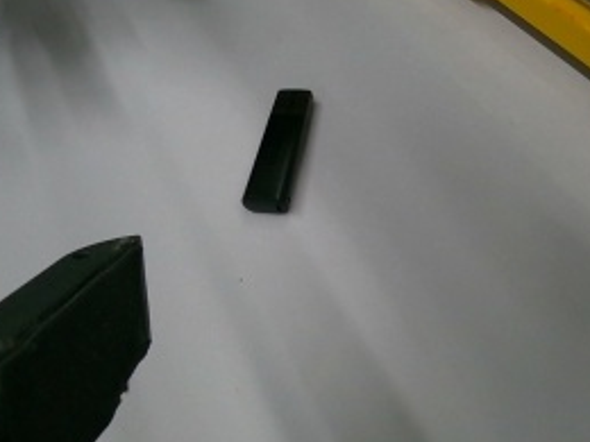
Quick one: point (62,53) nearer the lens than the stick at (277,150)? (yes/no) No
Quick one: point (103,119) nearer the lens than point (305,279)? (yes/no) No
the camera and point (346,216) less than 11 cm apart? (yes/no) No
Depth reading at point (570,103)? 19.8 cm
